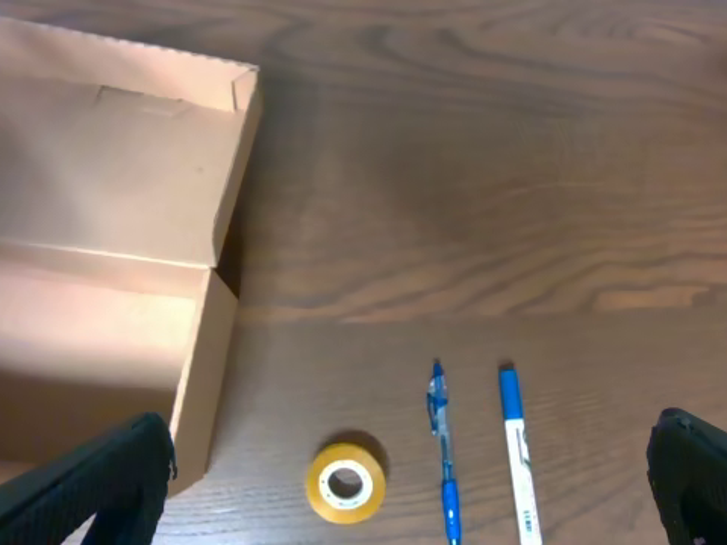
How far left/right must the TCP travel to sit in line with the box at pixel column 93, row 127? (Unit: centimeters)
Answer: left: 21.4
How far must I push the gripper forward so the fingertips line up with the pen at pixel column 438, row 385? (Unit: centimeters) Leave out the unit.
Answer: 24.8
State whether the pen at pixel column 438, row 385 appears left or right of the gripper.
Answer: right
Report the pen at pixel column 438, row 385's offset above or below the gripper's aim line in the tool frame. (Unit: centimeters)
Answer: down: 17.6
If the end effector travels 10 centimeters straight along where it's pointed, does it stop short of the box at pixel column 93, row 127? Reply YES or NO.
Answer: YES.
